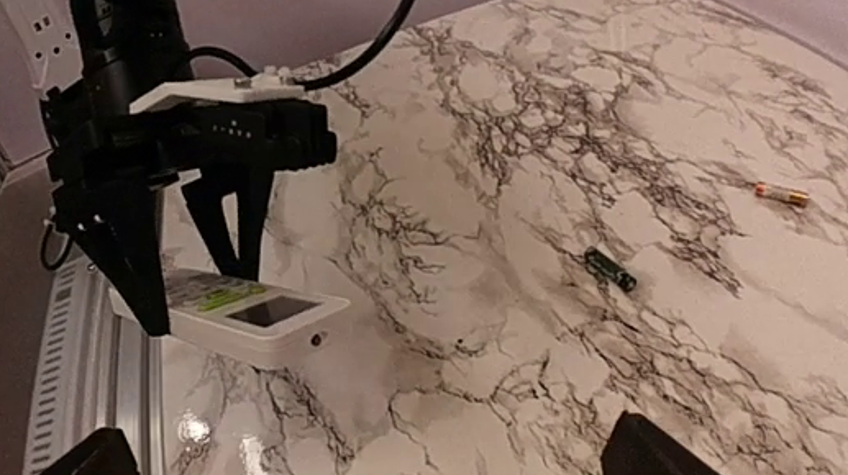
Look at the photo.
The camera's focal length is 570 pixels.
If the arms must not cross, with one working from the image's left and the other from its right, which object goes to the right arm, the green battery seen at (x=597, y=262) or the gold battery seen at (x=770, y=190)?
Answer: The gold battery.
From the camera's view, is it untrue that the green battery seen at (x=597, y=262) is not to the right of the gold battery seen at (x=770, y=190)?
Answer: No.
